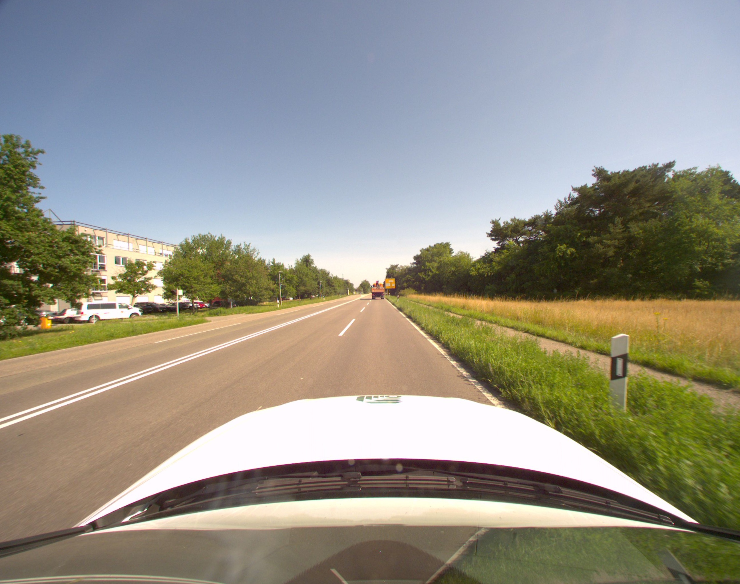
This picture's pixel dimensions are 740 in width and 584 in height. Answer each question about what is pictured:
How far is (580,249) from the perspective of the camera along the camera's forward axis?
34.3 metres

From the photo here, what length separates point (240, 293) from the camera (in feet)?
130

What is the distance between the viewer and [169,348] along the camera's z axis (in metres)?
8.19

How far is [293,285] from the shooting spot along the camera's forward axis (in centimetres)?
5857

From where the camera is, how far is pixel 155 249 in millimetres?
55772

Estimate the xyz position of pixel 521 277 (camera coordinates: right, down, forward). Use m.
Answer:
(21.83, -1.90, 41.21)

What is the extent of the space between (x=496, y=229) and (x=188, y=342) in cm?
5129

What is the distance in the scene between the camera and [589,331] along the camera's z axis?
28.7ft

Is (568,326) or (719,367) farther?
(568,326)

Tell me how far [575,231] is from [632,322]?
105 ft

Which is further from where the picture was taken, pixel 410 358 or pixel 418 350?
pixel 418 350

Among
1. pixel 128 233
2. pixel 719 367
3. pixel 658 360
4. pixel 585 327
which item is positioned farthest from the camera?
pixel 128 233

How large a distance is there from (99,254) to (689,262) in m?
48.1

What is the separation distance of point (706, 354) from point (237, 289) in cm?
4445

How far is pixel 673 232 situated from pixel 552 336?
3076cm

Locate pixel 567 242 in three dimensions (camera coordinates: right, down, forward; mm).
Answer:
(24269, -5974, 34940)

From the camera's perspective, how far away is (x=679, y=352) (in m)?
5.49

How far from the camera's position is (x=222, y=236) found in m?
44.7

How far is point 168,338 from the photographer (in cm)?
1100

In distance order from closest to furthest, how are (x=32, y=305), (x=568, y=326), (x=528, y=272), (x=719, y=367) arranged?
(x=719, y=367)
(x=568, y=326)
(x=32, y=305)
(x=528, y=272)

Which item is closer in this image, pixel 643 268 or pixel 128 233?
pixel 643 268

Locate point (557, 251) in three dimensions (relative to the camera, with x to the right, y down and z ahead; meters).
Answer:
(22.75, -4.76, 34.48)

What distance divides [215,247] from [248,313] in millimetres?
21403
